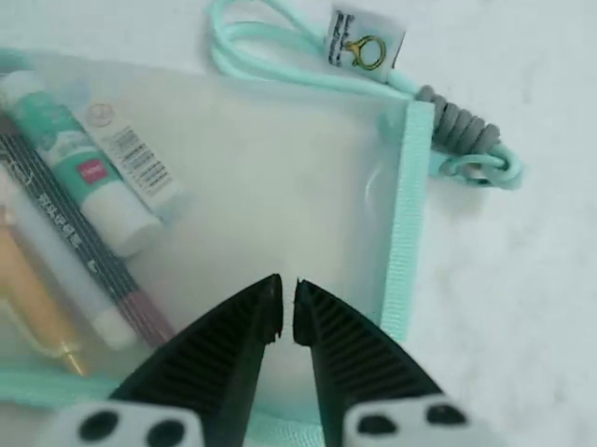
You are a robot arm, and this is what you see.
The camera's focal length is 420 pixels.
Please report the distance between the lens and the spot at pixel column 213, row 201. Approximately 16.5 centimeters
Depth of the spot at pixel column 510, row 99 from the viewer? Approximately 17.2 centimeters
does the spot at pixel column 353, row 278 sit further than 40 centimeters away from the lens No
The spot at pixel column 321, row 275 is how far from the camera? Approximately 15.9 centimeters
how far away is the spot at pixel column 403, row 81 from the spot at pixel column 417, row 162 Approximately 3.7 centimeters
